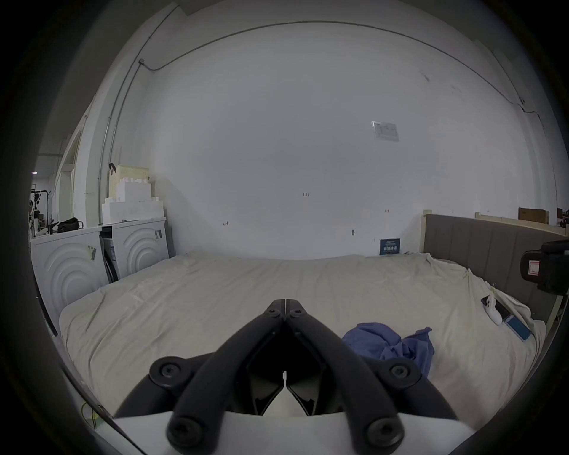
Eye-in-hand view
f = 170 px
### Of the two, the spot at (321,319) and the spot at (335,145), which one is farther back?
Options: the spot at (321,319) | the spot at (335,145)
the spot at (335,145)

### Depth to the spot at (268,107), please.
Options: 23.7 centimetres | 51.6 centimetres | 112.3 centimetres | 244.7 centimetres
112.3 centimetres

### Between the spot at (196,144) and the spot at (410,212), which is at greater depth?
Options: the spot at (410,212) | the spot at (196,144)
the spot at (196,144)

### Is the gap between the camera and the spot at (410,169) smaller than 80 centimetres?
Options: Yes | No
No

### In this picture, how far from the camera is the spot at (236,251)?
Options: 189.1 centimetres | 90.2 centimetres | 130.6 centimetres
130.6 centimetres

